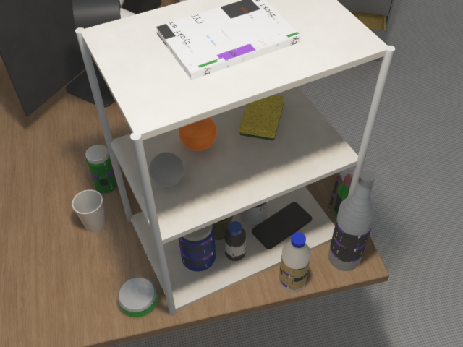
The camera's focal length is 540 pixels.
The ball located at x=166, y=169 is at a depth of 100 cm.
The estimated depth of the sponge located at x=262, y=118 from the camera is 113 cm.
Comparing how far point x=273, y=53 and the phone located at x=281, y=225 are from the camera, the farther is the phone located at x=281, y=225.
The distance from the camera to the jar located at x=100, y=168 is 132 cm.
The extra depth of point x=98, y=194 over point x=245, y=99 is 48 cm.
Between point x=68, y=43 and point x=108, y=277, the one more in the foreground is point x=108, y=277.
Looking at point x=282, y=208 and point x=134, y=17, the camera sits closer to point x=134, y=17.
